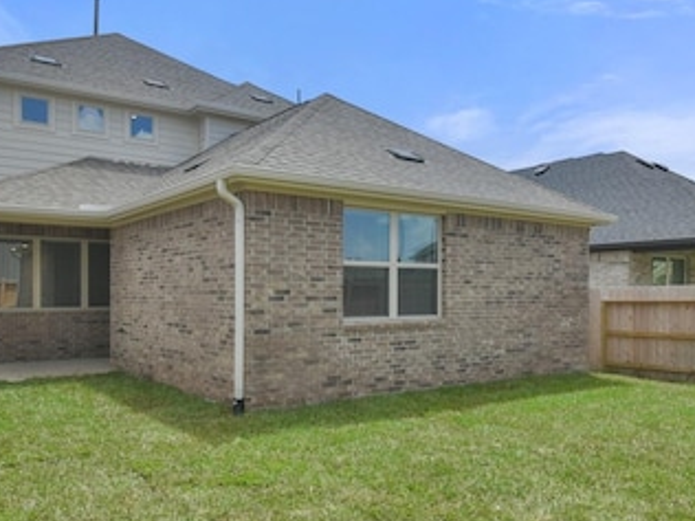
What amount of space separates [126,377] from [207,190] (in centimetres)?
394

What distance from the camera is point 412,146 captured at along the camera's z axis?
10.9 meters

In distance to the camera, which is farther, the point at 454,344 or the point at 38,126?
the point at 38,126

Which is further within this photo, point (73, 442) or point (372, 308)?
point (372, 308)

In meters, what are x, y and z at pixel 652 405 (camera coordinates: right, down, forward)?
(3.95, 1.89, 7.95)

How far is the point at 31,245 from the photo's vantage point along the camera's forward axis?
11849 millimetres

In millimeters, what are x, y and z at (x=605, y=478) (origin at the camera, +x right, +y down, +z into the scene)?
(2072, 1748, 4897)

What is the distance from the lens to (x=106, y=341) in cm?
1249

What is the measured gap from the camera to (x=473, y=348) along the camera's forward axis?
962cm

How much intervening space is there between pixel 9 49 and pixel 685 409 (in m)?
15.3

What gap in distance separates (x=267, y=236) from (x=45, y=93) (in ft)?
29.4

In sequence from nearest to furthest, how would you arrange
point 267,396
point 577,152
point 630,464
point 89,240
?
point 630,464, point 267,396, point 89,240, point 577,152

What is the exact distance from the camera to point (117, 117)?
14.6 m

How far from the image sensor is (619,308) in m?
11.8

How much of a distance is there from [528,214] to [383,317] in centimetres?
322

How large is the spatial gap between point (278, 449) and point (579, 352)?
724 cm

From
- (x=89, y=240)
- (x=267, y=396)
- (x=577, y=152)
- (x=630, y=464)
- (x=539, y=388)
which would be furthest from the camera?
(x=577, y=152)

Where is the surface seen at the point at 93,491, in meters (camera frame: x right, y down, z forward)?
(-1.88, 1.72, 4.58)

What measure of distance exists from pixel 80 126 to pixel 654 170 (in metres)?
16.3

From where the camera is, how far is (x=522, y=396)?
28.1ft

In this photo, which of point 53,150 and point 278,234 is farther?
point 53,150

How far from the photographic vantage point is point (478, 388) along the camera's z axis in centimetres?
919

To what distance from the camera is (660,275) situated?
1664cm
